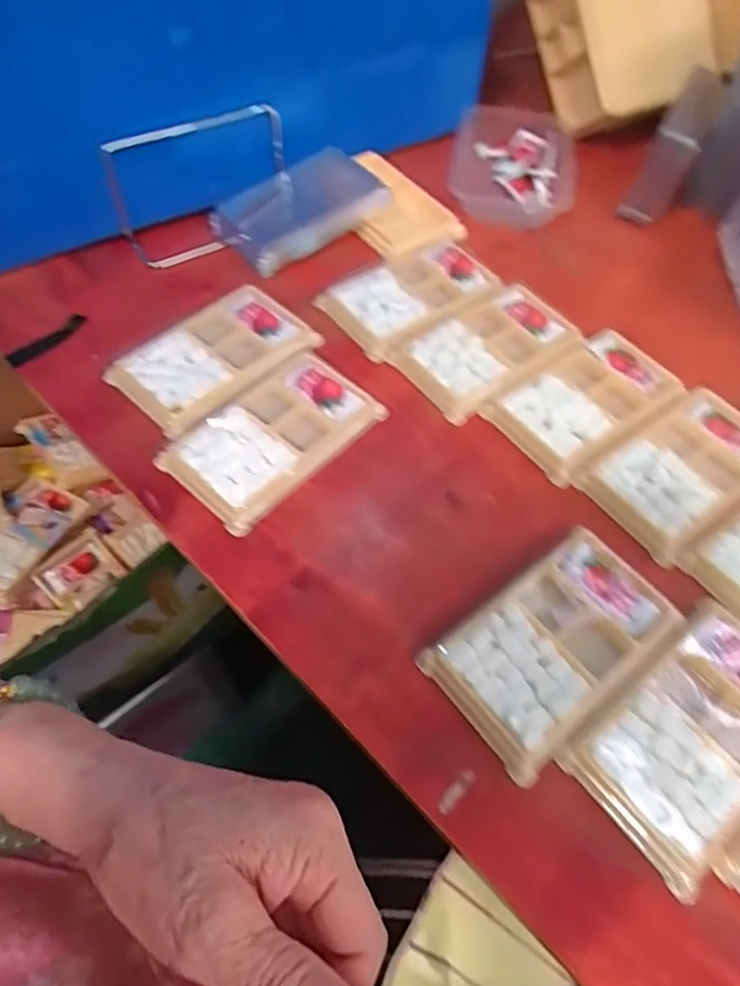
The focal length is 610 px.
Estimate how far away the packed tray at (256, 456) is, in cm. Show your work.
Edge pixels: (198, 500), (345, 377)
True size ≈ 12.9 cm
Size in the image = sqrt((345 - 198)^2 + (500 - 377)^2) = 192 px
Distance from the camera = focal length * true size / size in the image = 610 * 12.9 / 192 = 41.0 cm
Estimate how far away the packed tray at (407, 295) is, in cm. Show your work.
Edge pixels: (344, 331), (469, 253)
True size ≈ 12.0 cm
Size in the image = sqrt((469 - 344)^2 + (331 - 253)^2) = 147 px
Distance from the camera = focal length * true size / size in the image = 610 * 12.0 / 147 = 49.8 cm
